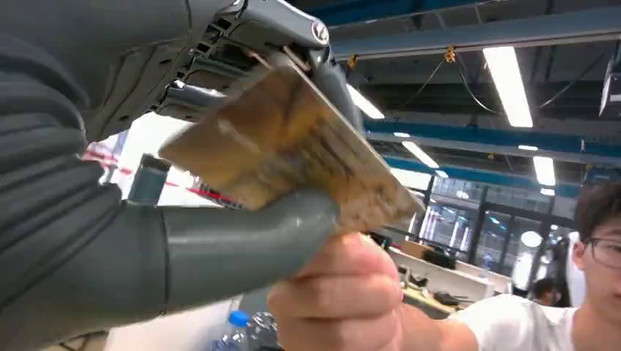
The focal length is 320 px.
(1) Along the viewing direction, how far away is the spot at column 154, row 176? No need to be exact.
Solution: roughly 78 centimeters
